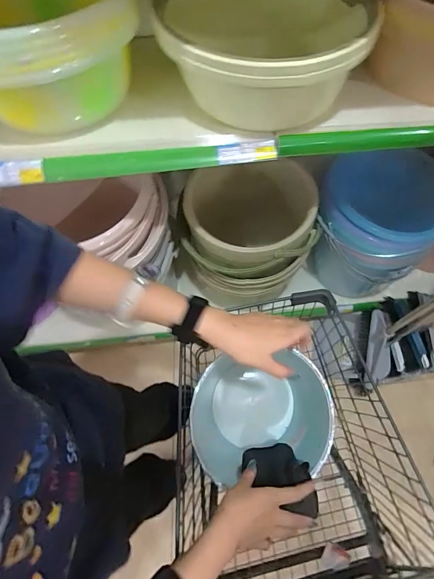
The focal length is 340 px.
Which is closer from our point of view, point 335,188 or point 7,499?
point 7,499

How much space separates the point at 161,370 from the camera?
4.401 ft

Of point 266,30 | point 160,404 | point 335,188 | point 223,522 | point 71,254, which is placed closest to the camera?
point 71,254

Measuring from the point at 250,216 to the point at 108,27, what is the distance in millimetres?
793

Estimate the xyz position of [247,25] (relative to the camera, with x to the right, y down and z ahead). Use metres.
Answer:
(0.072, -0.600, 0.686)

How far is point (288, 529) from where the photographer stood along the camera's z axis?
0.499m

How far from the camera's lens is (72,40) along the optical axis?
42.8 centimetres

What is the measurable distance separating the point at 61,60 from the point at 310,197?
80.6 centimetres

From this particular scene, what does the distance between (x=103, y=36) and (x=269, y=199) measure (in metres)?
0.761

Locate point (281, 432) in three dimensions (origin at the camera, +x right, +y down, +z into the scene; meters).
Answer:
(0.160, 0.316, 0.811)

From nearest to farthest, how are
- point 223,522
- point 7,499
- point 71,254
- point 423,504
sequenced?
point 7,499, point 71,254, point 223,522, point 423,504

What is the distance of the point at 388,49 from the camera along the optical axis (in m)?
0.517

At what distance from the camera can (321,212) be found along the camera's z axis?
35.01 inches

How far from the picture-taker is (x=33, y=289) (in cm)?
35.1

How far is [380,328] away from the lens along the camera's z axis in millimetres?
1146

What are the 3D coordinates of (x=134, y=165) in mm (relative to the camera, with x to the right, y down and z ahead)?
(-129, -211, 550)

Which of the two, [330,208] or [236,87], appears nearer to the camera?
[236,87]

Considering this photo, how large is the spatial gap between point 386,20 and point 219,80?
1.009 ft

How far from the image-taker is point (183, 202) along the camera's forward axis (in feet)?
2.945

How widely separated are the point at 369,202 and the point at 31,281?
1146 mm

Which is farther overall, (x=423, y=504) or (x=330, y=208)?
(x=330, y=208)

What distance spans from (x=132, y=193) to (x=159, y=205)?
29.5 cm

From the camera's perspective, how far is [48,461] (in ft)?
1.042
